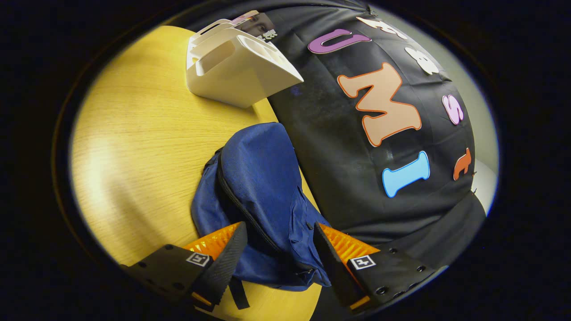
Question: How far into the scene is the spot at column 316, row 67, counting from the camera? A rough figure will do. Write numbers in words.
Answer: Four hundred ninety-five millimetres

Question: Give the depth of the spot at column 319, row 67 relative to the camera. A rough figure will do. Write numbers in words.
Answer: Four hundred ninety millimetres

Question: Measure how far the spot at column 328, row 164 and the spot at column 405, row 170 are from each other. A rough figure will do. Write numbers in words.
Answer: Three hundred ninety-eight millimetres

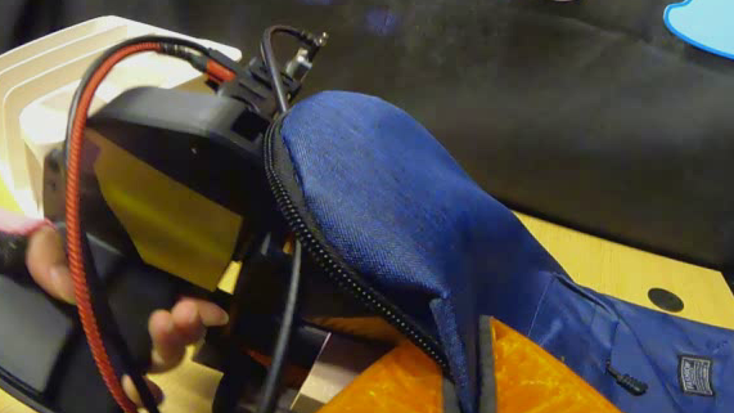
Question: How far into the scene is the spot at column 553, row 395, counting from the camera? A rough figure will do. Write numbers in words.
Answer: Eighty-nine millimetres

Question: Give the depth of the spot at column 309, row 207 relative to the camera. A rough figure will do. Write numbers in words.
Answer: One hundred eighteen millimetres

Question: Measure how far the spot at column 378, row 257 and the spot at column 393, row 373 are from each other. A rough figure will do. Write numbers in words.
Answer: Thirty-nine millimetres

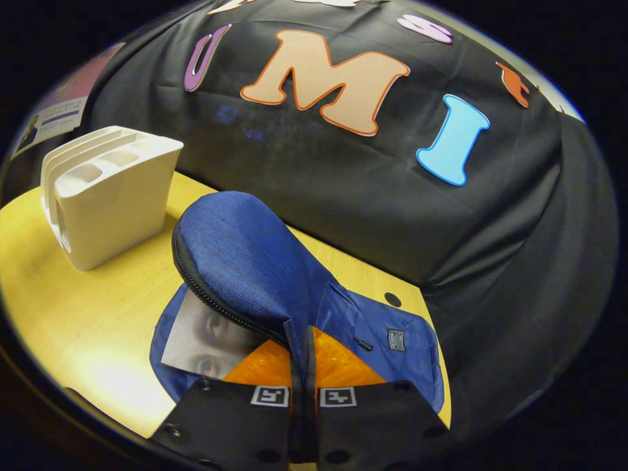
Question: How far into the scene is the spot at column 441, row 170, counting from the camera? A rough figure will do. Write numbers in words.
Answer: Four hundred seventy-five millimetres

Question: Give the depth of the spot at column 276, row 87 relative to the camera. A rough figure will do. Write numbers in words.
Answer: Four hundred ten millimetres

Question: Measure how far the spot at column 273, row 362 and the spot at column 437, row 201 are from each other. A rough figure will do. Write numbers in words.
Answer: Five hundred ninety-seven millimetres

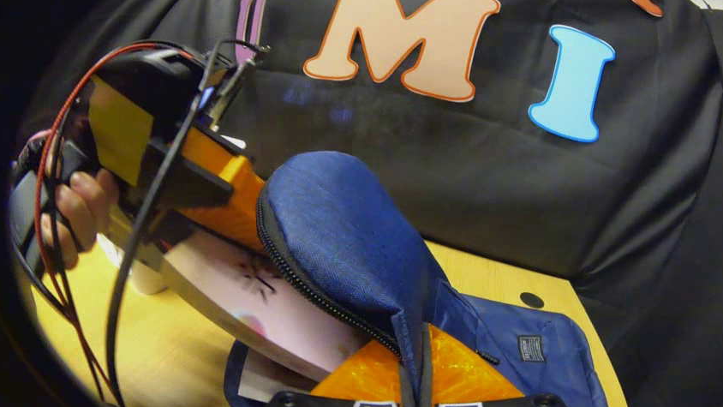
Question: How far into the scene is the spot at column 557, row 143, counting from the camera? A rough figure will do. Write numbers in words.
Answer: Four hundred fifty-seven millimetres

Question: Give the depth of the spot at column 380, row 284 relative to the camera. A rough figure will do. Write numbers in words.
Answer: One hundred fourteen millimetres

Question: Measure how far the spot at column 557, row 143 and the spot at column 382, row 308 are from each other. A rough figure will do. Write numbers in words.
Answer: Five hundred sixty-five millimetres

